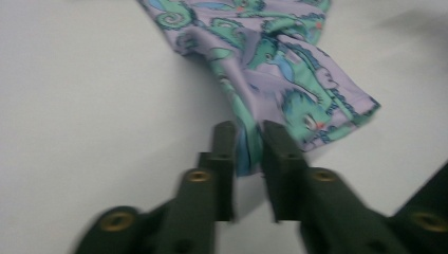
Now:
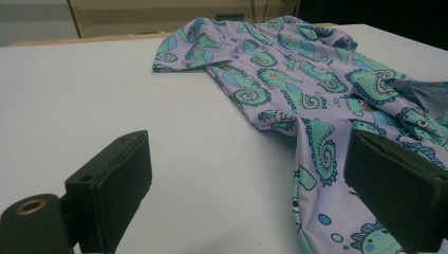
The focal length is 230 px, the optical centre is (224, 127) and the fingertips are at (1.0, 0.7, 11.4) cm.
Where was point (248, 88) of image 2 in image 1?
[173, 11]
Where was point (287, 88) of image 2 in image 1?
[214, 6]
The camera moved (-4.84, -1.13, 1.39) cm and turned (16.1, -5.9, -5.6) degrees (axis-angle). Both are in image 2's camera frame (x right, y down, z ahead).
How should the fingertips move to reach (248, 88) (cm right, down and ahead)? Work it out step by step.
Match in image 1: (173, 11)
Lens distortion: small
Without the rotation = (173, 11) rotated by (-16.1, 5.9, 5.6) degrees = (208, 82)
Shift in x = 208 - 248 = -40 px
Pixels from centre = 208 - 224 = -16 px
Depth = (focal length · move right - pixels from centre · move ahead) / shift = (230 · (-4.84) - (-16) · 1.39) / (-40) = (-1113.2 - (-22.24)) / (-40) = -1090.96 / (-40) = 27.3 cm
Right of the camera = (x - centre x) · depth / focal length = (248 - 224) · 27.3 / 230 = 2.8 cm
Down from the camera = (y - centre y) · depth / focal length = (88 - 127) · 27.3 / 230 = -4.6 cm
Offset = (right, down, depth) - fingertips = (2.8, -4.6, 27.3) - (1.0, 0.7, 11.4) = (1.8, -5.3, 15.9) cm
Is that point where the fingertips would close? no
